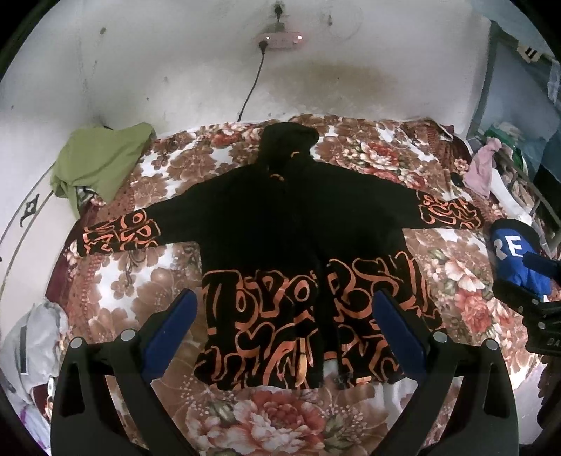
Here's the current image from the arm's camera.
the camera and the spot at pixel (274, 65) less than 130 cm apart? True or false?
true
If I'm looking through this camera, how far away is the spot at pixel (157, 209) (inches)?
23.6 in.
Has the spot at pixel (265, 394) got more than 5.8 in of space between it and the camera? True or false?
true
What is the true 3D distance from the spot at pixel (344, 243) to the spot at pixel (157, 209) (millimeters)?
I get 562 mm.
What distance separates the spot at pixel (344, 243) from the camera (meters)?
About 0.484 m from the camera.
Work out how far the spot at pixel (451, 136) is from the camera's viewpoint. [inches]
The spot at pixel (451, 136) sits about 32.1 in away.
